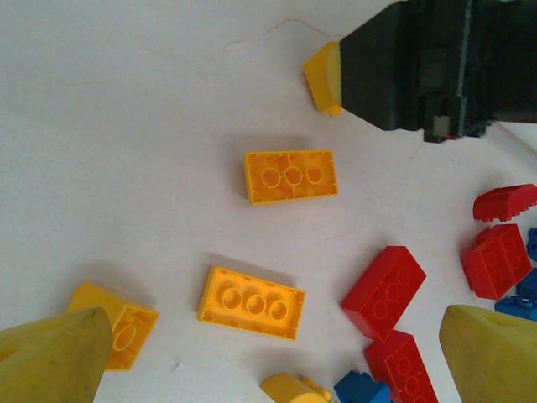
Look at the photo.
### Is the red lego near x=375, y=304 located on the left relative to the gripper in this image? Reply YES or NO.
NO

### How far must the fingertips go to be at the yellow lego near x=241, y=301? A rough figure will do.
roughly 10 cm

### How far forward along the gripper's axis does the red lego near x=375, y=304 sit relative to the gripper's fingertips? A rough figure will do.
roughly 10 cm

